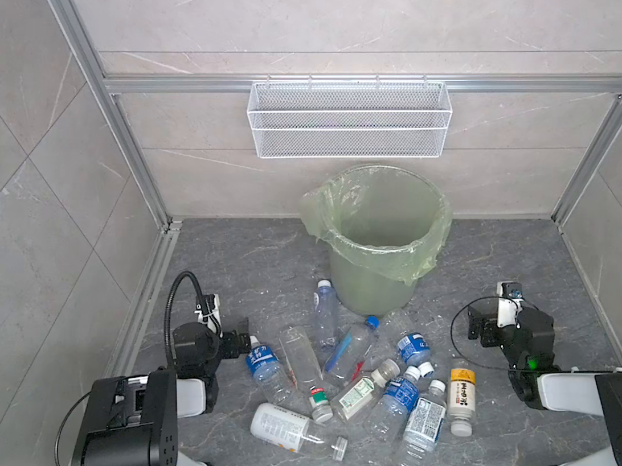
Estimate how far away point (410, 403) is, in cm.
83.3
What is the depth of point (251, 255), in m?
1.150
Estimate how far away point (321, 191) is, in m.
0.890
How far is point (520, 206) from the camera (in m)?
1.242
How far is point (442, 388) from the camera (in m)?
0.866
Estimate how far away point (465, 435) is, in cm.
82.7
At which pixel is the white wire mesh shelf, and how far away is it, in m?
(346, 125), 0.953 m
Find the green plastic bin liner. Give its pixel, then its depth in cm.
(389, 218), 104.5 cm
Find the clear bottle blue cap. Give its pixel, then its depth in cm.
(354, 343), 95.7 cm
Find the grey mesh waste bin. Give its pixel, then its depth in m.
(367, 290), 0.872 m
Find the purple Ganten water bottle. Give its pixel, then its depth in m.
(326, 304), 1.028 m
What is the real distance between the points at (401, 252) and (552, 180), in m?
0.646
